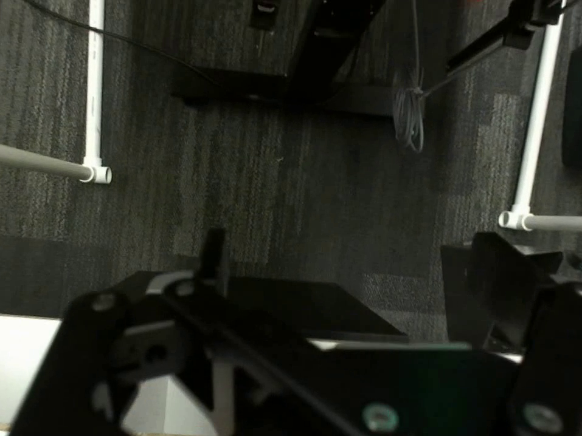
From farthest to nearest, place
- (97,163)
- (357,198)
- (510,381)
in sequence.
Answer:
(357,198) → (97,163) → (510,381)

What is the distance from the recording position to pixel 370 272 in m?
1.146

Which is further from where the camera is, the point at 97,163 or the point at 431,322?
the point at 431,322

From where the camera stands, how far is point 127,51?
1.069 m

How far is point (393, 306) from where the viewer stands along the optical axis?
1.153 meters

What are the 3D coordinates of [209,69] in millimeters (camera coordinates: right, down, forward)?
(-190, -345, 1028)

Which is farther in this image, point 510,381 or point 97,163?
point 97,163

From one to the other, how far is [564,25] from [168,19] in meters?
1.007

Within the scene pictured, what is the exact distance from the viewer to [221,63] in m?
1.095

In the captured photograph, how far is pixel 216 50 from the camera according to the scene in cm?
109.4

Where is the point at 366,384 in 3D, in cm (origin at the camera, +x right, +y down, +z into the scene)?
(1.2, 2.8, 7.5)

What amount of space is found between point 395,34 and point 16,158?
0.905 meters

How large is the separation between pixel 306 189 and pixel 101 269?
0.547m

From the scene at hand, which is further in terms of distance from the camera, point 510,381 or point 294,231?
point 294,231

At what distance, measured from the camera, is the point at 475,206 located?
117.5 centimetres

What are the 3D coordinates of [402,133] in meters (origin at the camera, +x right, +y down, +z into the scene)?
(0.182, -0.138, 0.745)

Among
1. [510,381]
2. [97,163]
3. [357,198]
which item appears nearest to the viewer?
[510,381]

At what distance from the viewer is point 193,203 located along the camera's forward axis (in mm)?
1096

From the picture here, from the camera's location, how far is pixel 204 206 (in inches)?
43.26

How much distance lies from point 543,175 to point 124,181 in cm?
106.6

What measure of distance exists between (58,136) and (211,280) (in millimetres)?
1109

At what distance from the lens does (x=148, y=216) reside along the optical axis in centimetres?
108.4

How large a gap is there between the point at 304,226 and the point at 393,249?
0.770 ft
